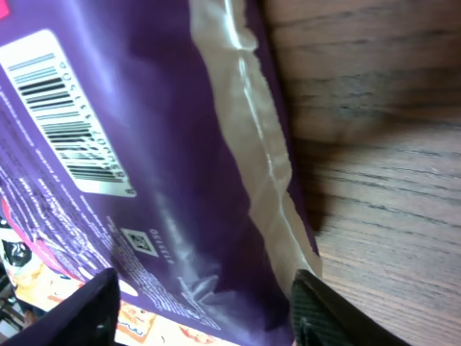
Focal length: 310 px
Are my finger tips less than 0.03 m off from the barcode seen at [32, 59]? No.
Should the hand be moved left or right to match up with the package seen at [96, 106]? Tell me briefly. Relative to the end effector, the package seen at [96, 106] falls on the left.
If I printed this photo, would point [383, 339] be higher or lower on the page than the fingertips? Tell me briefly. In the photo, point [383, 339] appears lower than the fingertips.
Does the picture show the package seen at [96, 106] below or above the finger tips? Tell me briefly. The package seen at [96, 106] appears above the finger tips in the picture.
